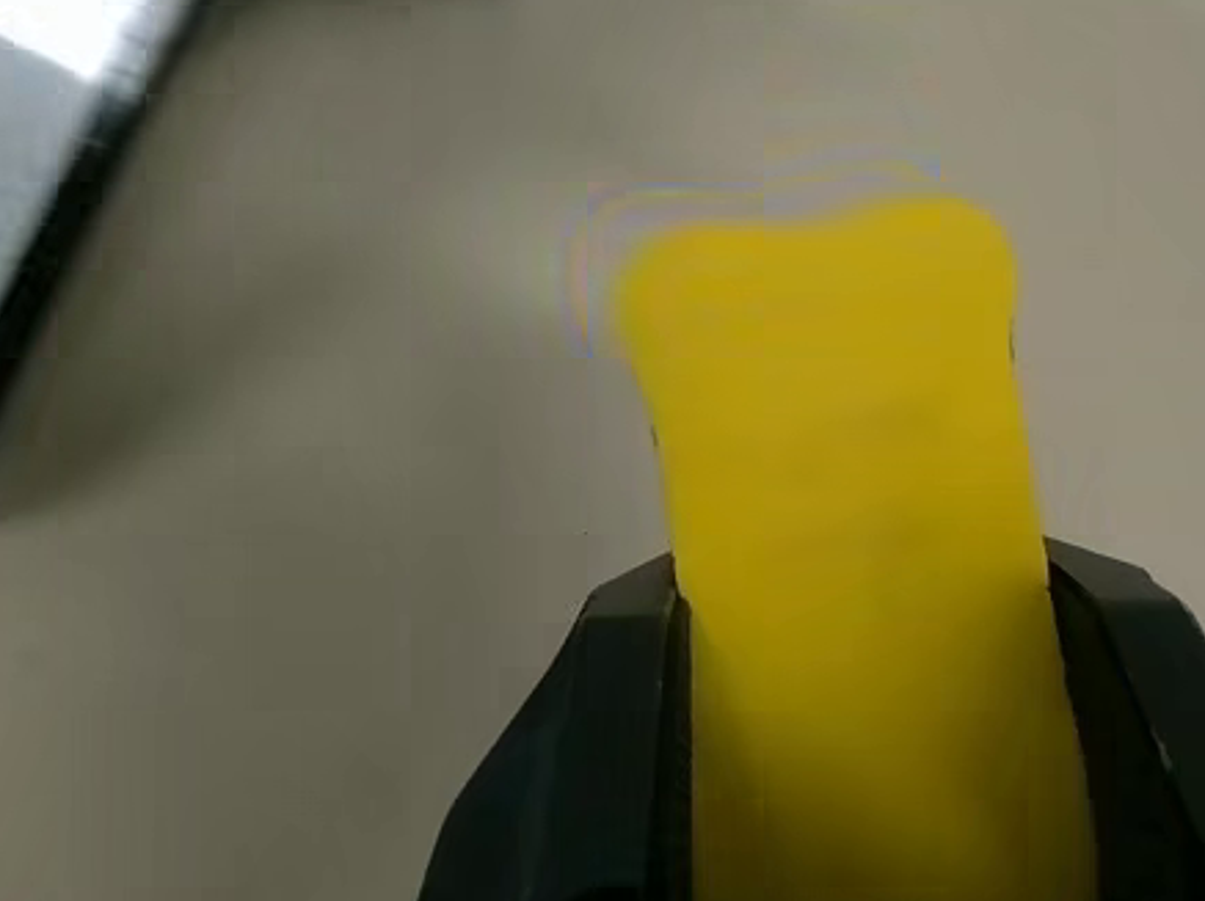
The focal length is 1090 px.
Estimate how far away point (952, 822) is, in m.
0.078
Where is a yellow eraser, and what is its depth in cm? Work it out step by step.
Position in the image: (889, 800)
Edges: (692, 622), (1045, 577)
Size in pixels = √((1045 − 692)² + (622 − 577)²) = 356 px
True size ≈ 2.8 cm
Depth = focal length × true size / size in pixels = 1090 × 2.8 / 356 = 8.6 cm
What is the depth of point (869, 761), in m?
0.080
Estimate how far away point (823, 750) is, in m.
0.081
